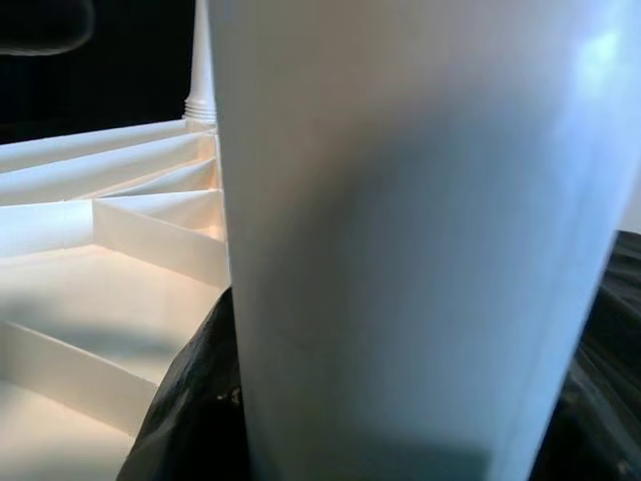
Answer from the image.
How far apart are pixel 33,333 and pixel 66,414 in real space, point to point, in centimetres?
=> about 3.4 cm
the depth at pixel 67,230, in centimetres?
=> about 24.4 cm
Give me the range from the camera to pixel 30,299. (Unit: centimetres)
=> about 18.6 cm
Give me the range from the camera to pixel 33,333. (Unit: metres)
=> about 0.152 m
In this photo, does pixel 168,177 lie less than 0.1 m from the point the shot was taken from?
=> no
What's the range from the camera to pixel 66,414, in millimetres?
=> about 140 mm
